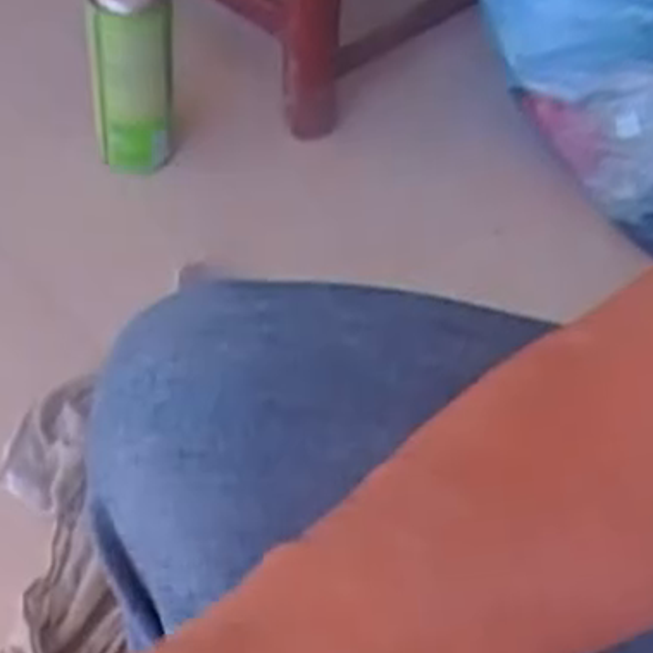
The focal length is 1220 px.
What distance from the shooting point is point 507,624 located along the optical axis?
254 millimetres

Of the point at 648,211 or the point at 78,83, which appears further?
the point at 78,83

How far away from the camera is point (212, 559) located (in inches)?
13.67

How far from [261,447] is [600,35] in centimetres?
70.0

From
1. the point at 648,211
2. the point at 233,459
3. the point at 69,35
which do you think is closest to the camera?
the point at 233,459

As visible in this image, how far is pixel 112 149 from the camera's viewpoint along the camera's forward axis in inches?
40.33

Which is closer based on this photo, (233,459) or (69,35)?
(233,459)

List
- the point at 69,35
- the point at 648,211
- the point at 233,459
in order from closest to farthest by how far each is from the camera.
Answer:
the point at 233,459 < the point at 648,211 < the point at 69,35

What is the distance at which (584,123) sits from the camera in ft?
3.275

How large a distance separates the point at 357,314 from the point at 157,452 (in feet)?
0.238

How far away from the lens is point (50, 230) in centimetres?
99.3

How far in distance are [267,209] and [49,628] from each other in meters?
0.433

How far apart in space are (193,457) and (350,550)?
10.1 cm

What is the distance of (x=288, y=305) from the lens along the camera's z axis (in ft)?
1.208

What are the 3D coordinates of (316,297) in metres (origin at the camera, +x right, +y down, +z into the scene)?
(-0.004, -0.009, 0.376)

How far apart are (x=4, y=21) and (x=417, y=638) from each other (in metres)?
1.091

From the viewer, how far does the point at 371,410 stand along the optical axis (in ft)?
1.119

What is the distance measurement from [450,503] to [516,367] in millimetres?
56

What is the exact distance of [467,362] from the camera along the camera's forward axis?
35.4 centimetres

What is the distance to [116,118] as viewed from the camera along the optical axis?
100.3 centimetres

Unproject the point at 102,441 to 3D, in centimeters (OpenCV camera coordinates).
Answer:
(-6.6, 3.4, 35.5)

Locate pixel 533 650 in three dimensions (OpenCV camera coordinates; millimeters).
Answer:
(43, 68, 259)
